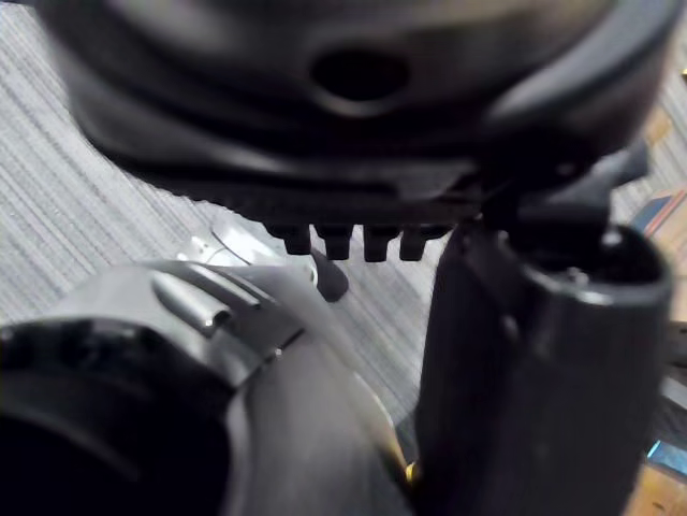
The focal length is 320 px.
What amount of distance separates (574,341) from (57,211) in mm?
746

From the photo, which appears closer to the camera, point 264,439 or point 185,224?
point 264,439

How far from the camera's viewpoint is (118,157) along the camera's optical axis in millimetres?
56

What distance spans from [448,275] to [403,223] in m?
0.02

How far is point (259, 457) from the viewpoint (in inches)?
1.82

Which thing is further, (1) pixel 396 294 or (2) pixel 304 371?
(1) pixel 396 294

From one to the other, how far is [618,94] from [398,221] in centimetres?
4.2

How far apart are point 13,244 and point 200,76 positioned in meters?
0.74

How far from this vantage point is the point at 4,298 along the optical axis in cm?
53.6

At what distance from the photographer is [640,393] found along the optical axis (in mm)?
41

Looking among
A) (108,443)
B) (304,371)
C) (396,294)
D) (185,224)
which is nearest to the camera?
(108,443)

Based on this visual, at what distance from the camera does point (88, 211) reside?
553mm

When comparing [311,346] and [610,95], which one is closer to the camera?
[610,95]

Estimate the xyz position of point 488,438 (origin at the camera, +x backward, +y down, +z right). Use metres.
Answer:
(-0.048, 0.024, 0.020)

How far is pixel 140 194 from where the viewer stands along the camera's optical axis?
1.866ft

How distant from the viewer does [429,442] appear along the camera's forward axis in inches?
2.48

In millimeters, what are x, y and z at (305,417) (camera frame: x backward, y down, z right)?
(-60, 26, -10)

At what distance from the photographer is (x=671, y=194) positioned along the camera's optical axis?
763 millimetres

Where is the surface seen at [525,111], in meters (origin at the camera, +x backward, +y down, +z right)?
(-0.046, -0.024, 0.024)

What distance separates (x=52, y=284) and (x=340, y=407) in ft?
2.34

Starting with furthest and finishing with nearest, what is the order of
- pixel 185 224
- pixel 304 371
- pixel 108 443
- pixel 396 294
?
pixel 396 294
pixel 185 224
pixel 304 371
pixel 108 443

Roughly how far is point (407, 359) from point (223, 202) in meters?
0.72

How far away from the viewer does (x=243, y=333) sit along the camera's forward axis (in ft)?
0.20
